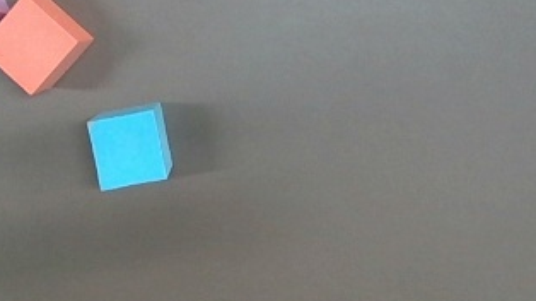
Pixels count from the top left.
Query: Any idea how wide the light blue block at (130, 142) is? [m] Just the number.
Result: 0.062
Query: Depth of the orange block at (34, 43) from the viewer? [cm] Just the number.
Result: 55.1
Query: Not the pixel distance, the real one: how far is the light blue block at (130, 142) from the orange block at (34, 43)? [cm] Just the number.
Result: 11.5
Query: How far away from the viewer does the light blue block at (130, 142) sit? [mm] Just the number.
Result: 562
